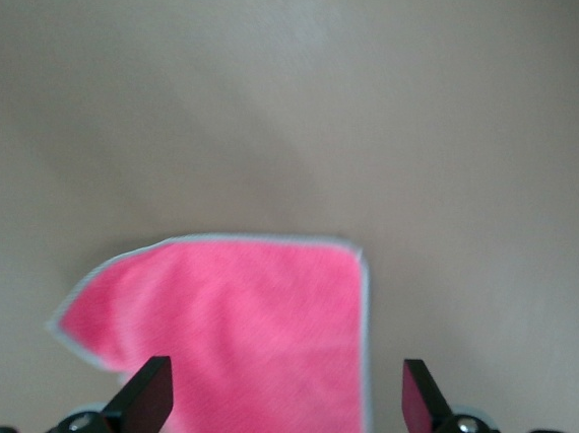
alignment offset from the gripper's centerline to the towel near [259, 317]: left 2.9cm, then down 2.1cm
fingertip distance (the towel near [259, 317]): 11.9cm
